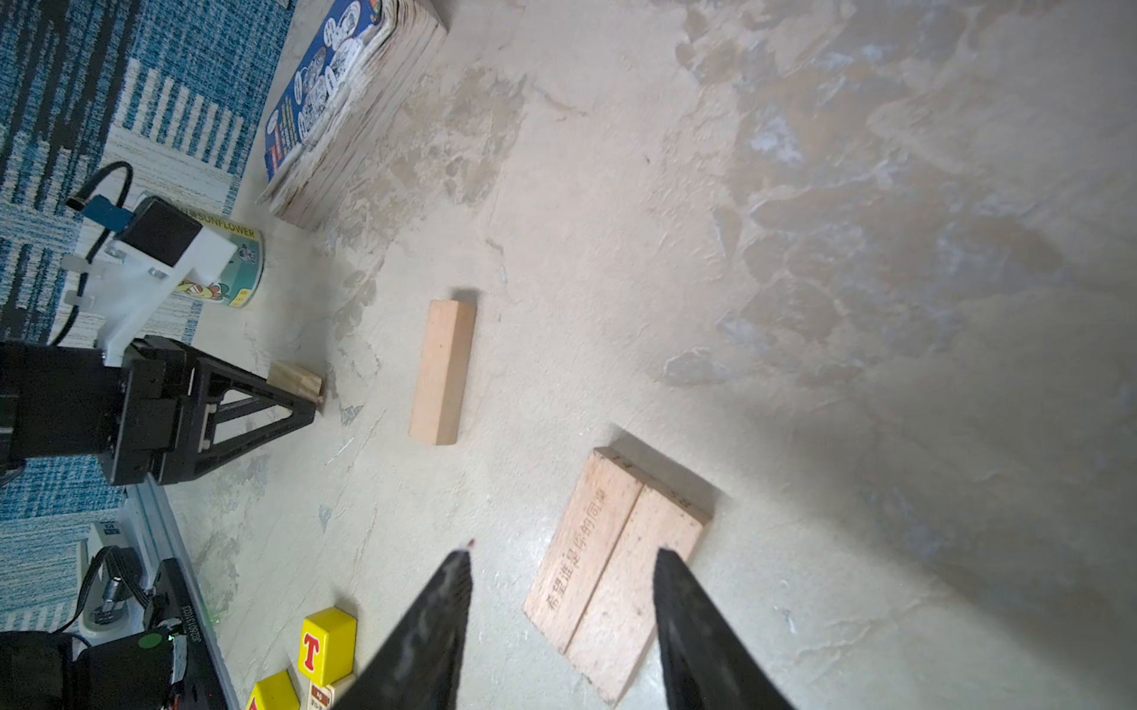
If the arm was aimed at the small end-grain block at pixel (665, 521) but stopped at the cross block at pixel (325, 664), on which side of its target did it miss, right or left?
a: left
b: right
Answer: a
If depth is the z coordinate along the optical axis, pointing away from the lens, is the depth of the cross block at pixel (325, 664) lower than that of the small end-grain block at pixel (665, 521)?
a: yes
b: no
Answer: b
Would someone who claims the cross block at pixel (325, 664) lies right of the image centre be mistaken?
a: yes
b: no
Answer: a
When handing tools across in bottom-to-top image order, which of the cross block at pixel (325, 664) or the small end-grain block at pixel (665, 521) passes over last?
a: the cross block
b: the small end-grain block
Answer: b
Taking horizontal pixel position as a number rising toward the right, does the small end-grain block at pixel (665, 521) score lower than the pale wood block at pixel (436, 412)?
a: no
b: yes
Answer: a
In 'the pale wood block at pixel (436, 412) is ___ the camera than the small end-grain block at pixel (665, 521)', which phrase, farther from or closer to, would make the sentence right?
a: farther from
b: closer to
Answer: a
